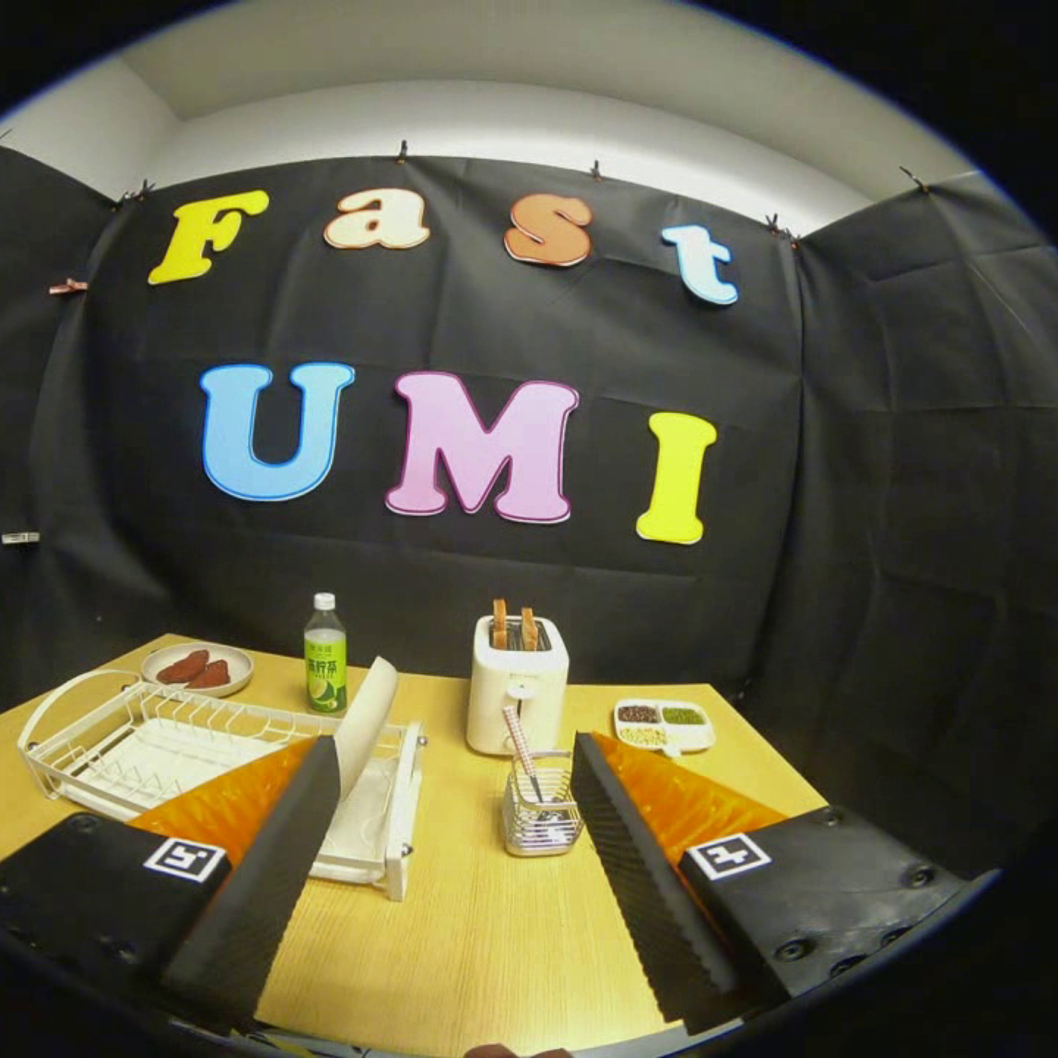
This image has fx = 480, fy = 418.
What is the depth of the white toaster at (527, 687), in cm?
59.2
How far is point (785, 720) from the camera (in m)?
0.878
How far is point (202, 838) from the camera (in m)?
0.074
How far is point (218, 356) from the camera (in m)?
0.818
